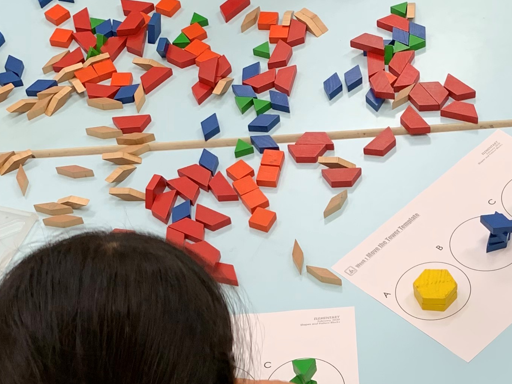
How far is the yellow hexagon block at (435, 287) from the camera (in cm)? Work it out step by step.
Endpoints: (413, 290), (457, 290)
Real size ≈ 5.3 cm
Size in pixels = 457 − 413 = 44 px
Focal length ≈ 870 px
Distance from the camera = focal length × real size ÷ size in pixels = 870 × 5.3 ÷ 44 = 104.8 cm
